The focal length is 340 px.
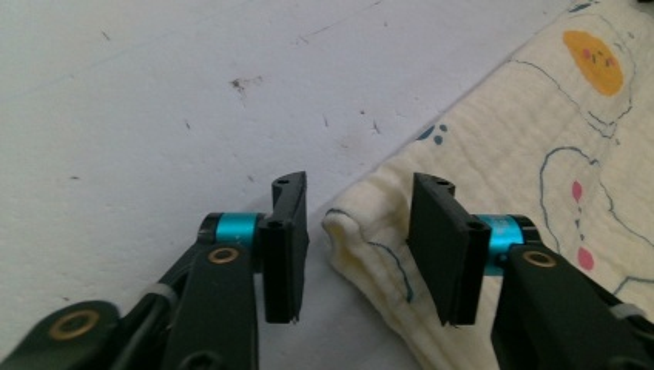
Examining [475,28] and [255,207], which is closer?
[255,207]

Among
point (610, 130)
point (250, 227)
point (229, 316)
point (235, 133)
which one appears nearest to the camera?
point (229, 316)

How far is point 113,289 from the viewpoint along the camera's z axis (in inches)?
3.70

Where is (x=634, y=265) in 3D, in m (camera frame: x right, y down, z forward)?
(0.109, 0.029, 0.118)

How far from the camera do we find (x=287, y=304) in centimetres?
7.5

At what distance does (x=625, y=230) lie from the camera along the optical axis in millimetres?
129

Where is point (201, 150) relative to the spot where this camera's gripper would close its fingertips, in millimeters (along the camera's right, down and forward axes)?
(-55, -20, 6)

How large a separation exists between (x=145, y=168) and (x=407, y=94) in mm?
110

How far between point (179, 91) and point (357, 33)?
0.089m

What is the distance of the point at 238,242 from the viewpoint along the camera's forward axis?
0.251ft

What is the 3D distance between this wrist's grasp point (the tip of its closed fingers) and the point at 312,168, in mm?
22

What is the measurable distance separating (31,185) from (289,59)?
0.104 meters

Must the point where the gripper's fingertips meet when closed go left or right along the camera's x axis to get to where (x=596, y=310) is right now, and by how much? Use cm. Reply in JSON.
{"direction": "right", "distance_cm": 3.4}

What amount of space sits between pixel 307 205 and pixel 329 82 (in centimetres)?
6.1

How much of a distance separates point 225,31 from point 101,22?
0.051 metres

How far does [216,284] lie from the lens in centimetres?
6.1

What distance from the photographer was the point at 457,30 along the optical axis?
0.181 meters

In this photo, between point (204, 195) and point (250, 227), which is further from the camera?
point (204, 195)

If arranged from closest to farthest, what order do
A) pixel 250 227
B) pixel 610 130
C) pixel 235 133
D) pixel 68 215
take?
pixel 250 227 → pixel 68 215 → pixel 235 133 → pixel 610 130

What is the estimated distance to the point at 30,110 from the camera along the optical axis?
11.5 centimetres

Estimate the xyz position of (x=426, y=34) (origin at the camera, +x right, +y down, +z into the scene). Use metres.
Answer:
(0.052, -0.078, 0.174)

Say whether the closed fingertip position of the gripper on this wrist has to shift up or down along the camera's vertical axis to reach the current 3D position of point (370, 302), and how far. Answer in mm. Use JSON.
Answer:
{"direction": "down", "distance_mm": 28}

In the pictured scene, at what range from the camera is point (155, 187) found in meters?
0.110

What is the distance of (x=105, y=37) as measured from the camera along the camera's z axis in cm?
13.6

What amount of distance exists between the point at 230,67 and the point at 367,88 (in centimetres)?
6.0

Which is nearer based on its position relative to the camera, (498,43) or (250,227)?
(250,227)

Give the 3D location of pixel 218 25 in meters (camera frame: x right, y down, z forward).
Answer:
(-0.049, -0.073, 0.151)
